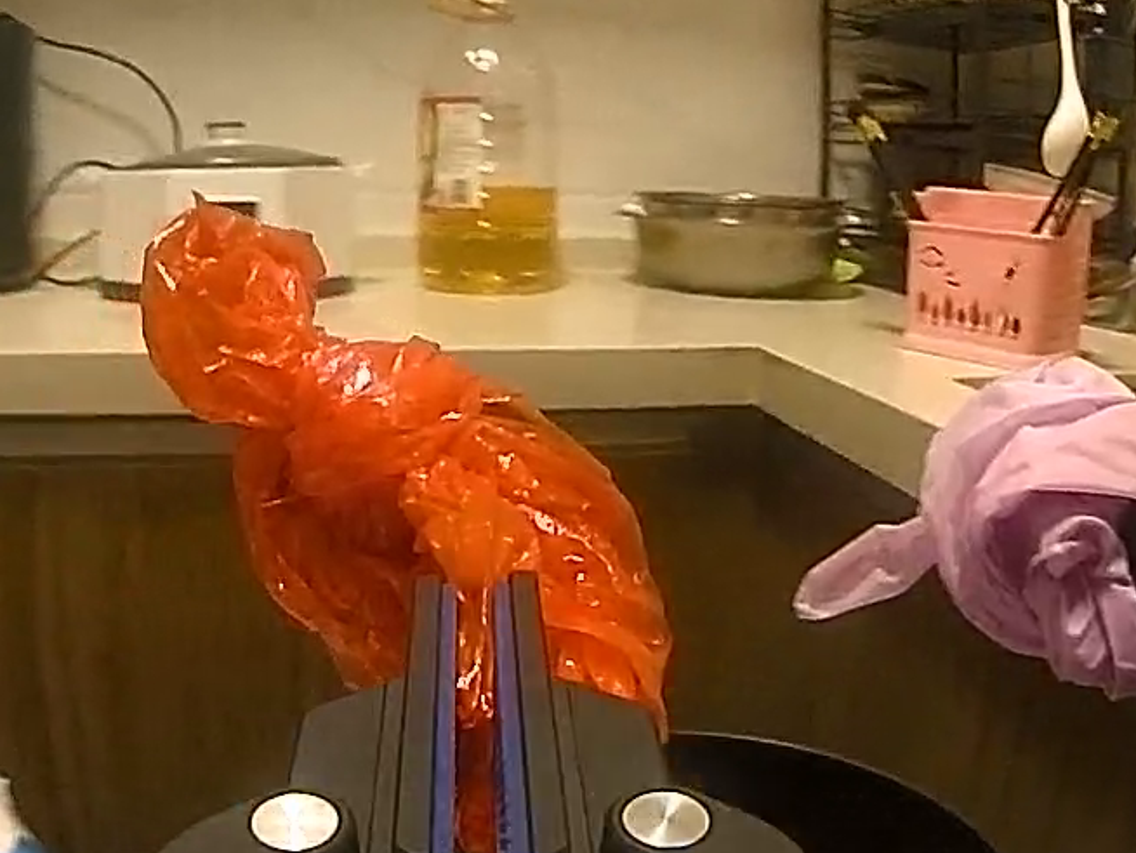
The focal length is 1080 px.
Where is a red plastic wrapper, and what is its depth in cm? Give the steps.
Pixel: (381, 464)
Edge pixels: (270, 589), (522, 401)
Apparent size = √((522 − 270)² + (589 − 401)²) = 314 px
Physical size ≈ 5.1 cm
Distance = focal length × physical size ÷ apparent size = 1080 × 5.1 ÷ 314 = 17.5 cm
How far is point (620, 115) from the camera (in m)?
1.37
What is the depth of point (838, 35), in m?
1.38
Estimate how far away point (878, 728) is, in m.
0.68
